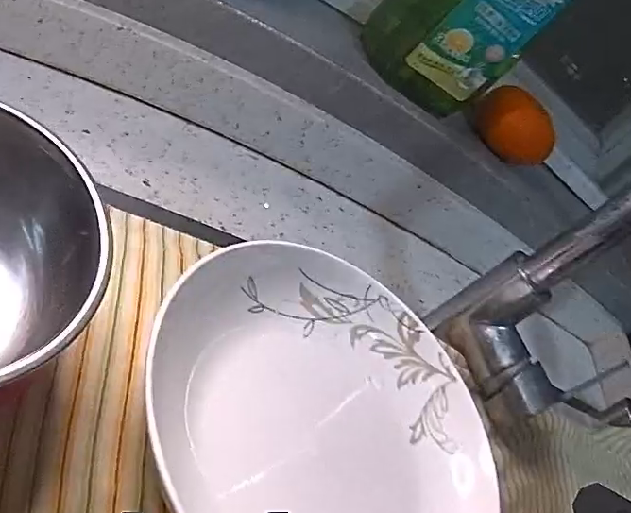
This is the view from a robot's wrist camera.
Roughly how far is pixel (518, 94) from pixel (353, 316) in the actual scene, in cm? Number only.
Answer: 28.3
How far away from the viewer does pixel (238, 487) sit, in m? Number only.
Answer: 0.200
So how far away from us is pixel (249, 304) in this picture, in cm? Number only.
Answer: 24.8
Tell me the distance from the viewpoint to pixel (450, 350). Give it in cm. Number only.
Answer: 33.6
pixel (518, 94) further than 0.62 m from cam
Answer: No
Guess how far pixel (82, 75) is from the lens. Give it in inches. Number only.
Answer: 13.3
